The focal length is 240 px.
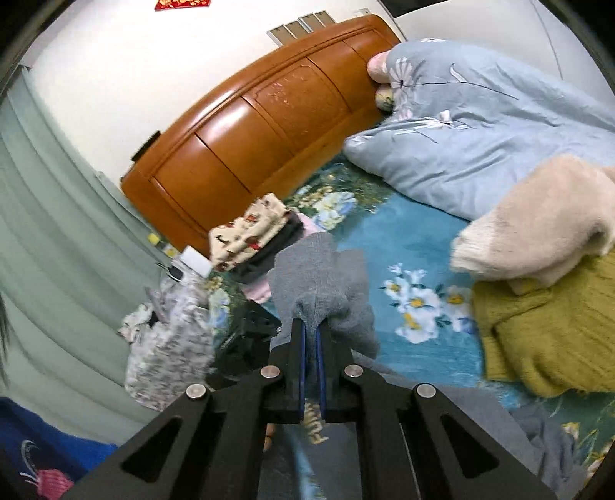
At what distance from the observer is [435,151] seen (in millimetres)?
461

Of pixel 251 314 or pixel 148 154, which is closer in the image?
pixel 251 314

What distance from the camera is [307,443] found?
12.46 inches

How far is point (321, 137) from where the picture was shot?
3.262 ft

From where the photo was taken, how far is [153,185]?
33.14 inches

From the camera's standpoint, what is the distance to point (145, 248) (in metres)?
1.083

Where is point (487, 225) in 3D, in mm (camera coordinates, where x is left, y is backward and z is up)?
(-224, -227, 46)

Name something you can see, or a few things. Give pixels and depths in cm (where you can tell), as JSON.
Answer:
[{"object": "wooden headboard", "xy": [261, 127], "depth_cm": 89.0}, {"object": "green curtain", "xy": [57, 230]}, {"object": "grey knit garment", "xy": [323, 284], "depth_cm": 14.5}, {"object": "folded mustard-green sweater", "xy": [545, 339]}, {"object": "light blue duvet", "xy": [480, 127]}, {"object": "blue floral bedsheet", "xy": [415, 239], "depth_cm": 48.0}]

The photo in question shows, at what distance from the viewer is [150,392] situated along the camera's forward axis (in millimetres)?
759

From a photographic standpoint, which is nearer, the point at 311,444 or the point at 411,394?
the point at 411,394

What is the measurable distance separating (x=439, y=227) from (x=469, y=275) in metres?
0.148

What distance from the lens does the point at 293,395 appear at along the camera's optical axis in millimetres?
71

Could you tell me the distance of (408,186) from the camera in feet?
1.789

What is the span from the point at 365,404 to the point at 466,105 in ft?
2.808

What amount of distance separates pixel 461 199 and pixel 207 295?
0.905 m

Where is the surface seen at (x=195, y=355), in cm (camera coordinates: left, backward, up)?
(42.9, -78.2, -35.6)

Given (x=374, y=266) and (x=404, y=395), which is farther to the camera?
(x=374, y=266)

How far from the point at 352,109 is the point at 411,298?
99.3cm
